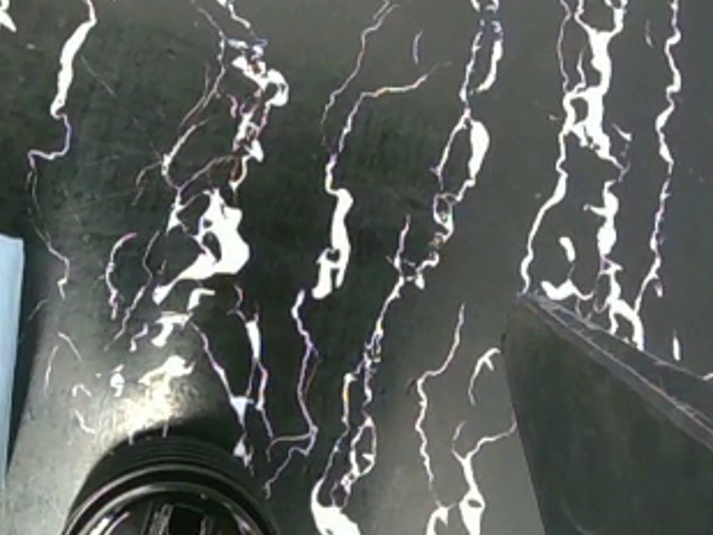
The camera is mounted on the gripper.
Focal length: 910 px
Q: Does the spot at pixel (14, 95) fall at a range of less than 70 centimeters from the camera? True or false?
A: true
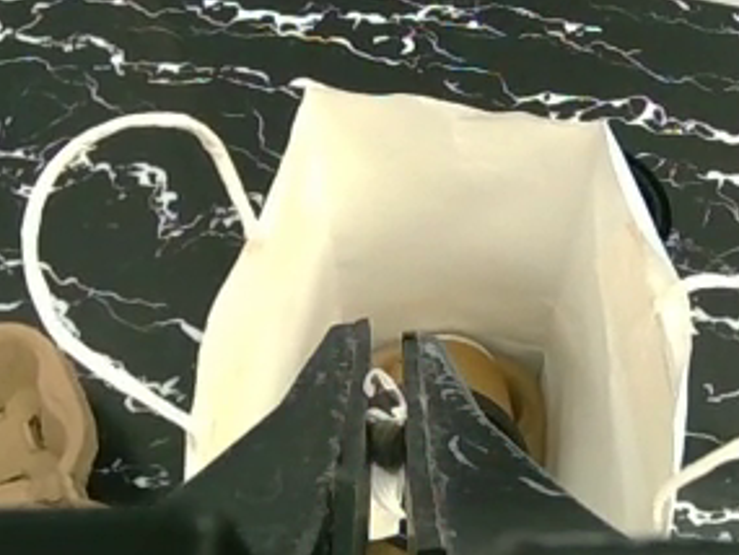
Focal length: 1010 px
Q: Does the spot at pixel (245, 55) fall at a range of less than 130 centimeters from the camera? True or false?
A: true
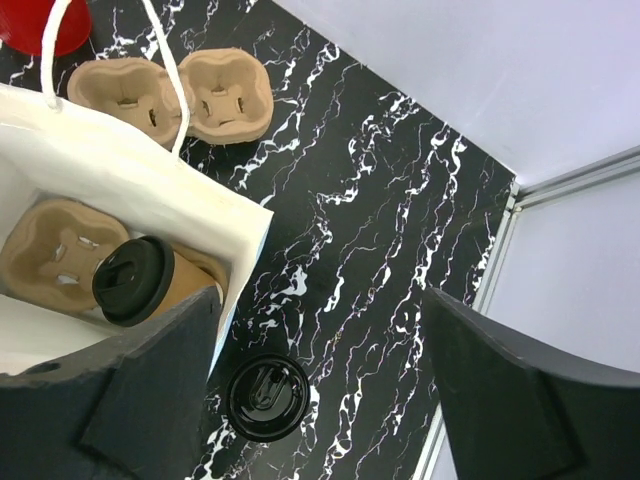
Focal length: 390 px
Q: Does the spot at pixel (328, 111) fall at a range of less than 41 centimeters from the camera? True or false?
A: false
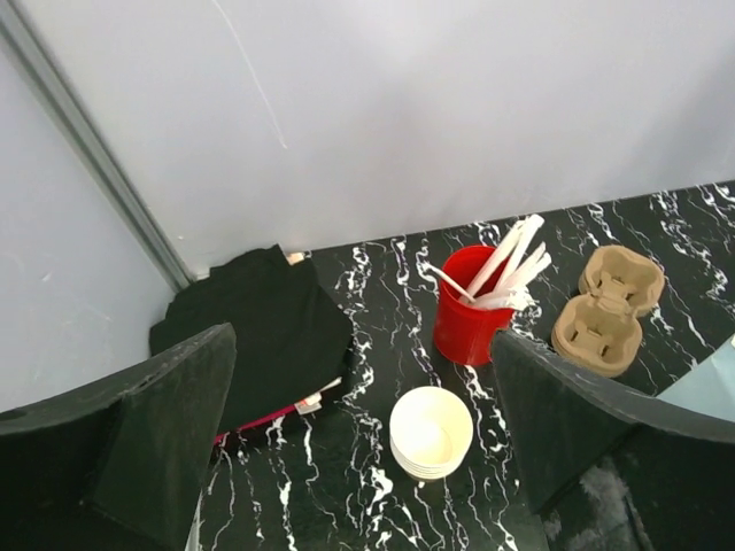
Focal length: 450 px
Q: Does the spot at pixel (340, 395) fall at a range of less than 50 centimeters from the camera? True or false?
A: false
